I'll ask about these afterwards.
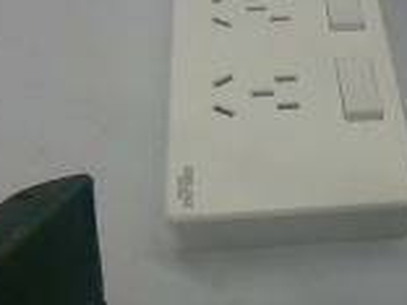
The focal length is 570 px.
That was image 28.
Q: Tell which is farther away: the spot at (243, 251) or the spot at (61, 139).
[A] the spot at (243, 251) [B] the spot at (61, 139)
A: B
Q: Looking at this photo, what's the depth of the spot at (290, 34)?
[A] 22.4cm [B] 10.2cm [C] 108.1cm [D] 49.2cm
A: A
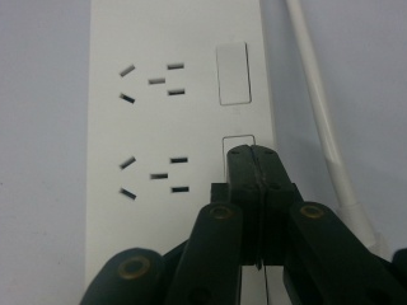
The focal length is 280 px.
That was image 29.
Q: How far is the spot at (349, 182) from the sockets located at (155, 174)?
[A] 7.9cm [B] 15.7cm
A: A
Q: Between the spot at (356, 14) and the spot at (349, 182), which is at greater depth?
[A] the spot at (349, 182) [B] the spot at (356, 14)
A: B
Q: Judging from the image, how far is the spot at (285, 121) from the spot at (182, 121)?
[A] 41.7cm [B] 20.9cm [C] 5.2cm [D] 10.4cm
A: C
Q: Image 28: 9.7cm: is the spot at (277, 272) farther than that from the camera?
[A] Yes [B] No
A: A
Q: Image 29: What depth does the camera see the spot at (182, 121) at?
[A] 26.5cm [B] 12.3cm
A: B
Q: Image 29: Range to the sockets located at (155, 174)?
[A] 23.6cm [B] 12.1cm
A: B
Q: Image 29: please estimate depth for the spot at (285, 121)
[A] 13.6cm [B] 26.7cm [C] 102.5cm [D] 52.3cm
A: A
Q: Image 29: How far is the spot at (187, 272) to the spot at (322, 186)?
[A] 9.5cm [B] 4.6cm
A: A
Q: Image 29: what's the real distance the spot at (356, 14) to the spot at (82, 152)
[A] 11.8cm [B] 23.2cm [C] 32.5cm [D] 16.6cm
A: D
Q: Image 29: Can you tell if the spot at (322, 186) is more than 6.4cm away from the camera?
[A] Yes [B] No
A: A
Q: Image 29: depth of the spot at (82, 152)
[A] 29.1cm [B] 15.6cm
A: B
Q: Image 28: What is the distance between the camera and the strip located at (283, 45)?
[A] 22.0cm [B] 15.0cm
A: A
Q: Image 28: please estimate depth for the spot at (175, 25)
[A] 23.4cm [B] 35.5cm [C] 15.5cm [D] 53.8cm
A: A
